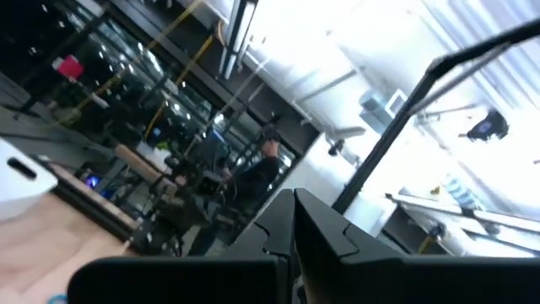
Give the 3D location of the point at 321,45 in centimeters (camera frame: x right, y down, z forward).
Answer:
(59.3, -129.4, 322.2)

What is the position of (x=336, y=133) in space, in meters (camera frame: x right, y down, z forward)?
(1.144, -0.385, 4.850)

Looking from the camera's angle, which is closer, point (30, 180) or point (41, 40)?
point (30, 180)

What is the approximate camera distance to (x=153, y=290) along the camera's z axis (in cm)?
3.6

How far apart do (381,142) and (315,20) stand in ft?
8.261

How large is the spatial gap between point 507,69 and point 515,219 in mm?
1759

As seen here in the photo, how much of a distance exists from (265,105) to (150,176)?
3.409 meters

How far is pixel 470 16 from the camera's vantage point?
168.4 centimetres

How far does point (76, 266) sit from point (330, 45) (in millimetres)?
3194

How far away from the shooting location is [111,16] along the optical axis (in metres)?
4.530

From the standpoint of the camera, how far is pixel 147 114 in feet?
14.419

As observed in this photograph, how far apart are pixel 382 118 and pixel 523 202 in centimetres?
163.5

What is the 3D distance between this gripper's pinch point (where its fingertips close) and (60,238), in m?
0.597

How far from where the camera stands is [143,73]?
14.721ft

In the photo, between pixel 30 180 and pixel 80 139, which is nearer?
pixel 30 180

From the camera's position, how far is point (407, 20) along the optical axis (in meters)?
2.222

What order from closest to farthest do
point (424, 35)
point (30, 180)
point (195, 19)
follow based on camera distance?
point (30, 180) → point (424, 35) → point (195, 19)

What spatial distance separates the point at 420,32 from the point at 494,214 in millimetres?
2120

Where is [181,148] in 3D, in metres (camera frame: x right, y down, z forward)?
(-1.470, -0.106, 4.471)

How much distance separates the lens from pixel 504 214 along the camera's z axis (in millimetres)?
2849

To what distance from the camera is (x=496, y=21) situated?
1.610 metres

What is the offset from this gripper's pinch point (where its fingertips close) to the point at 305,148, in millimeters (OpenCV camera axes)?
(621, -139, 4958)

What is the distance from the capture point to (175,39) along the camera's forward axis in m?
4.772

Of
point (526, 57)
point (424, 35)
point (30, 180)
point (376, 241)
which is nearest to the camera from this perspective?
point (376, 241)

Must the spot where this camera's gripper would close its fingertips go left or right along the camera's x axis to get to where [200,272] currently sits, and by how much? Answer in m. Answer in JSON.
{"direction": "left", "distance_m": 0.019}

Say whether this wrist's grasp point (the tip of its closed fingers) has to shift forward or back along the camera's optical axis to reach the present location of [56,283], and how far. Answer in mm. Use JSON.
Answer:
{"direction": "forward", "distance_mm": 306}
